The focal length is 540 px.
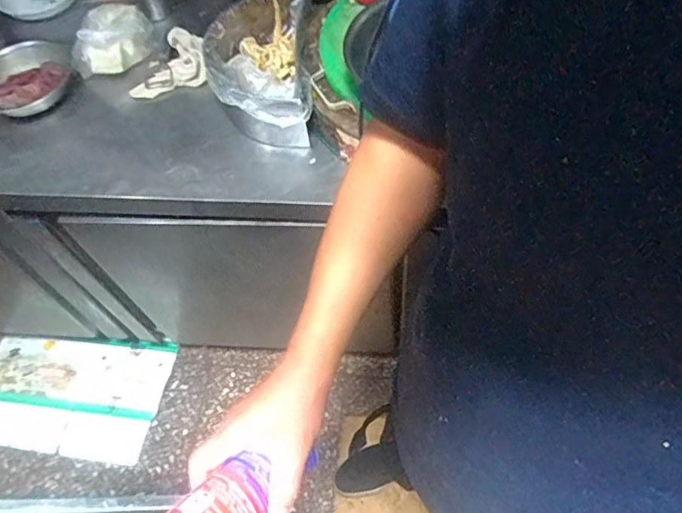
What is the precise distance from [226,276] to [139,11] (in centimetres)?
57.1

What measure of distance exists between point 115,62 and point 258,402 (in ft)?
2.764

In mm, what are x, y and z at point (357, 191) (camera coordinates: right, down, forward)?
(15, -59, 489)

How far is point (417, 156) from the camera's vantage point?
1.473ft

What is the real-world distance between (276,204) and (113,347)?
0.959 metres

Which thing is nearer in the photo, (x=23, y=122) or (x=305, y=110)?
(x=305, y=110)

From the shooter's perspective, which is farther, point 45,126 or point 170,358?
point 170,358

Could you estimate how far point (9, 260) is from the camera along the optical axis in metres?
1.266

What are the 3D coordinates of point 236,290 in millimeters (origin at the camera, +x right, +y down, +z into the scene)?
(-237, 78, 1221)

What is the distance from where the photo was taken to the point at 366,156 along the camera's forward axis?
482 mm

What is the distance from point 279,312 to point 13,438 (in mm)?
892

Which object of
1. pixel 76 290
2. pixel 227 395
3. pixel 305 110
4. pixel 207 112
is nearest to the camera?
pixel 305 110

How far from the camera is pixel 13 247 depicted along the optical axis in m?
1.210

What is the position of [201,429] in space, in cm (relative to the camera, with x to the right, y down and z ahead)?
(-38.6, 48.0, 147.9)

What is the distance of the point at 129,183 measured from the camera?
90.3 cm

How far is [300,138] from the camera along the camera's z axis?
924 mm

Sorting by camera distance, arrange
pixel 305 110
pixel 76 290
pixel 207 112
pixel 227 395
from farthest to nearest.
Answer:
1. pixel 227 395
2. pixel 76 290
3. pixel 207 112
4. pixel 305 110

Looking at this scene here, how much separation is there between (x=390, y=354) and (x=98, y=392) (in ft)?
2.775

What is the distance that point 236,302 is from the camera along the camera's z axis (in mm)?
1272

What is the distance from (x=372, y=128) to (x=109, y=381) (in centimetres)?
137.7

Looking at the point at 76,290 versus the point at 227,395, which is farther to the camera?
the point at 227,395

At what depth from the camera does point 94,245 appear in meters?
1.063

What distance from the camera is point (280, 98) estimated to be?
890 millimetres
